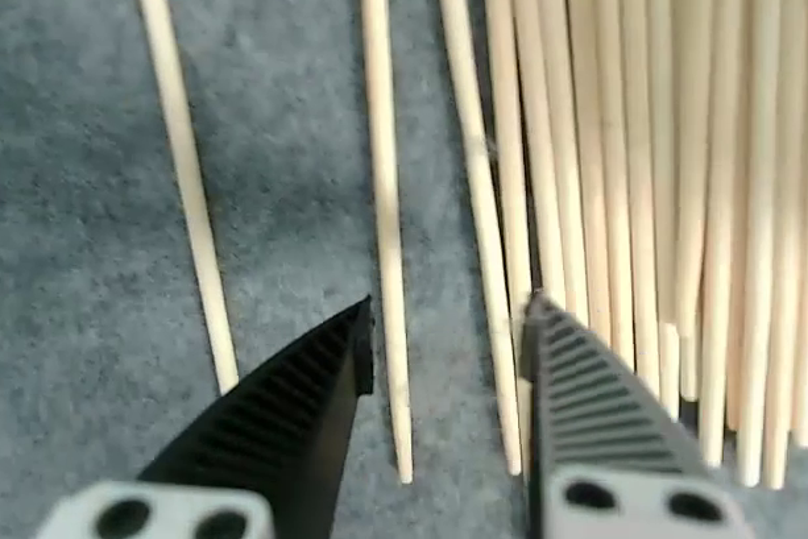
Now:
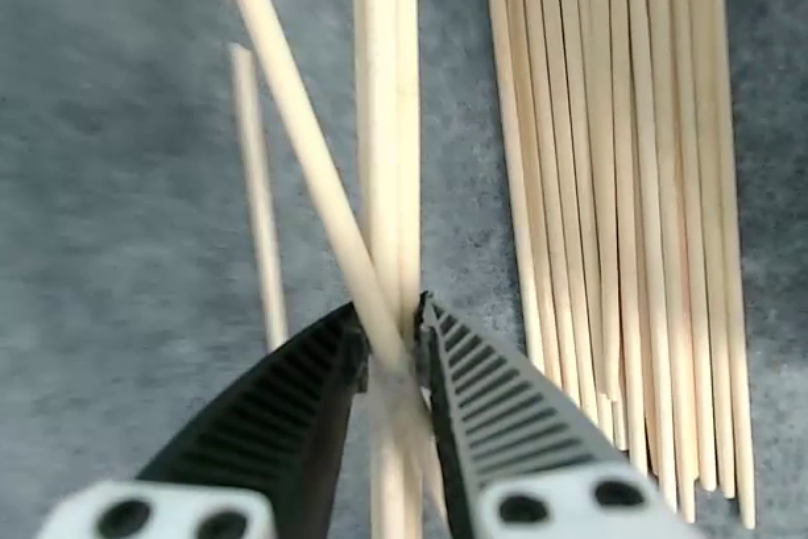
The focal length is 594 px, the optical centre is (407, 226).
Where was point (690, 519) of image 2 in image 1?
[776, 483]
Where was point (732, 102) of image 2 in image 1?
out of view
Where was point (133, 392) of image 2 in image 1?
[13, 343]
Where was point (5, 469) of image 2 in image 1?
out of view
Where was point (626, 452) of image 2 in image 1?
[696, 405]
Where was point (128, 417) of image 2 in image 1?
[12, 375]
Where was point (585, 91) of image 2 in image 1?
out of view
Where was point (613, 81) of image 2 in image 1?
out of view
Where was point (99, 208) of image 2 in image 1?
out of view
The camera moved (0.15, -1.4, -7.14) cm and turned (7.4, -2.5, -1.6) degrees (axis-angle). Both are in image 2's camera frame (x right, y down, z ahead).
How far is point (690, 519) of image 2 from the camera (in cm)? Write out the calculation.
In image 1: (776, 483)
Lens distortion: small
Without the rotation = (776, 483) rotated by (-7.4, 2.5, 1.6) degrees = (832, 602)
Parallax in x = 832 - 690 = 142 px
Pixels from centre = 832 - 407 = 425 px
Depth = (focal length · move right - pixels from centre · move ahead) / parallax = (594 · 0.15 - 425 · (-7.14)) / 142 = (89.1 - (-3034.5)) / 142 = 3123.6 / 142 = 22.0 cm
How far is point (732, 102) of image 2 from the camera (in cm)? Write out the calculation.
In image 1: out of view, so can't triangulate
Estimated depth ≈ 18.8 cm
